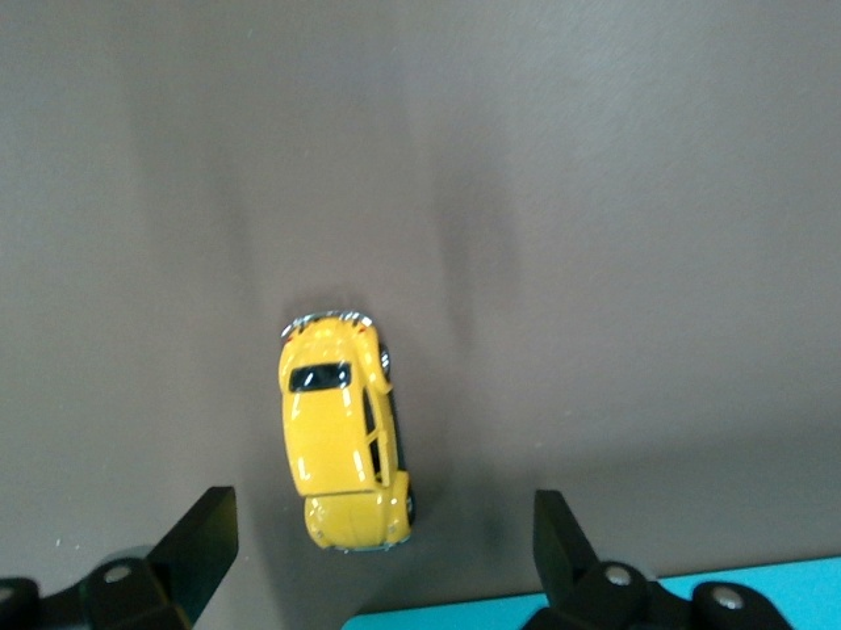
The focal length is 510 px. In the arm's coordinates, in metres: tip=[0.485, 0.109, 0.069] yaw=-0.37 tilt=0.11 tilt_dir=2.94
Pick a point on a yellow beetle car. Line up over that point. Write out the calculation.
Yellow beetle car: pixel (339, 429)
Spot straight below the gripper: (417, 420)
Error right in the image ≈ -0.028 m
Error up in the image ≈ 0.008 m
Image right, in the arm's axes = (cos(yaw), sin(yaw)) = (cos(-0.37), sin(-0.37)) = (0.932, -0.362)
Image up, in the arm's axes = (-sin(yaw), cos(yaw)) = (0.362, 0.932)
Move = error right × image right + error up × image up = -0.028 × (0.932, -0.362) + 0.008 × (0.362, 0.932) = (-0.023, 0.018) m
Goal = tip + move = (0.485, 0.109) + (-0.023, 0.018) = (0.462, 0.127) m
Distance to move = √((-0.023)² + 0.018²) = 0.029 m
Lined up before moving (within 0.02 m)? 0.029 ≥ 0.02, so no
